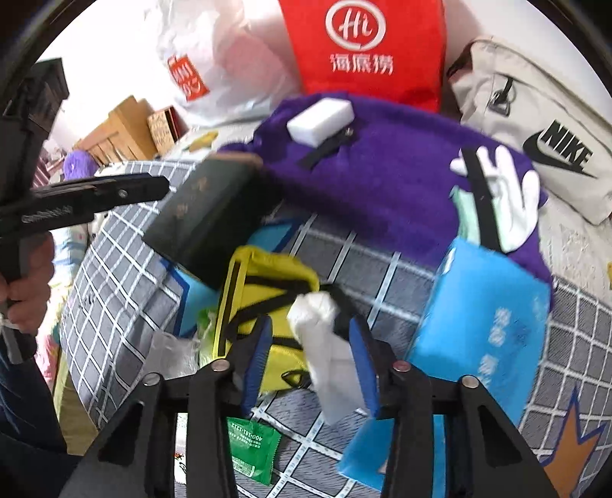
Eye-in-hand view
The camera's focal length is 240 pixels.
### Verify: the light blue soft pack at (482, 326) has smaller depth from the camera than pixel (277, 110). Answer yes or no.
Yes.

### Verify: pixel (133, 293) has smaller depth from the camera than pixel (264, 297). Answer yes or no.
No.

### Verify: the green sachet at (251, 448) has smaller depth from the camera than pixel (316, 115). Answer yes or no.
Yes.

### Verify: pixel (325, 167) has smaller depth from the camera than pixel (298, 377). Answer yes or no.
No.

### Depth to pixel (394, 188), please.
Roughly 22.3 centimetres from the viewpoint.

